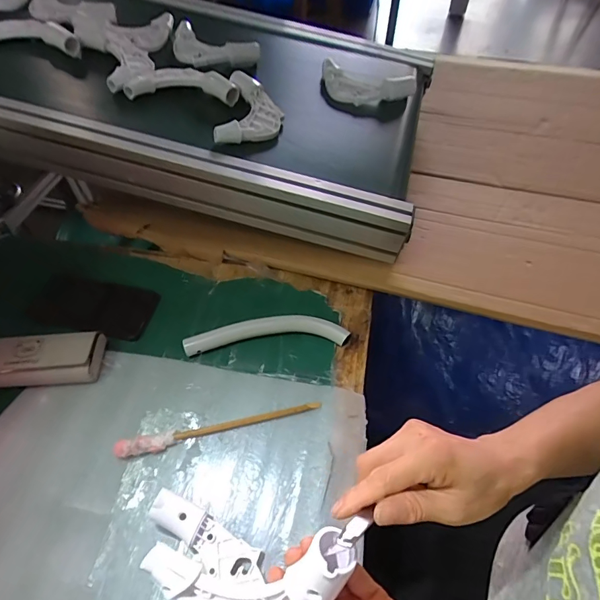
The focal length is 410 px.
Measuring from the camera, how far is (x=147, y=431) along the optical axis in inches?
18.18

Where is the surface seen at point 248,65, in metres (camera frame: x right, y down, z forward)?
(-0.092, -0.417, 0.732)

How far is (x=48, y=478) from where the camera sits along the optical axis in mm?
432

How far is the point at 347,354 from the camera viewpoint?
0.530m

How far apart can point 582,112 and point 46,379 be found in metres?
1.168

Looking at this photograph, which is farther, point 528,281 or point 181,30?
point 181,30

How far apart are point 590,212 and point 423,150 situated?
0.311 meters

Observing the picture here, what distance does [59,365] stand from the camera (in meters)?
0.471

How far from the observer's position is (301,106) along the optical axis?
2.412ft

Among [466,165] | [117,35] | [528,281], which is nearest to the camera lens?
[528,281]

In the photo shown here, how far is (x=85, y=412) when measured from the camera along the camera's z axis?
0.475m

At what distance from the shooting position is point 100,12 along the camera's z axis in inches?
28.33

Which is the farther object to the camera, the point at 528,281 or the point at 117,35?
the point at 117,35

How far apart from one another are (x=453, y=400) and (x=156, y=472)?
432 mm

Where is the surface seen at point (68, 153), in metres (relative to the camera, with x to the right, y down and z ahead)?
(-0.327, -0.206, 0.580)

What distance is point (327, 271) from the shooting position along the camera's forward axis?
1.958 feet

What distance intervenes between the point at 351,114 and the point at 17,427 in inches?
25.02

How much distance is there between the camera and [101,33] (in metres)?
0.690

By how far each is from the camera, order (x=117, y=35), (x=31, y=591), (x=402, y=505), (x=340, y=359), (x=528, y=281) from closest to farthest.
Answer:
(x=402, y=505), (x=31, y=591), (x=340, y=359), (x=528, y=281), (x=117, y=35)

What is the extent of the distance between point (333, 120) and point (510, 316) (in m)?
0.404

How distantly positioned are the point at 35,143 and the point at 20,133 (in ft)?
0.066

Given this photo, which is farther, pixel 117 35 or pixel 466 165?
pixel 466 165

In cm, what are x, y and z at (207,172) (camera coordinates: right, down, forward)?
(-12.2, -16.8, 54.3)
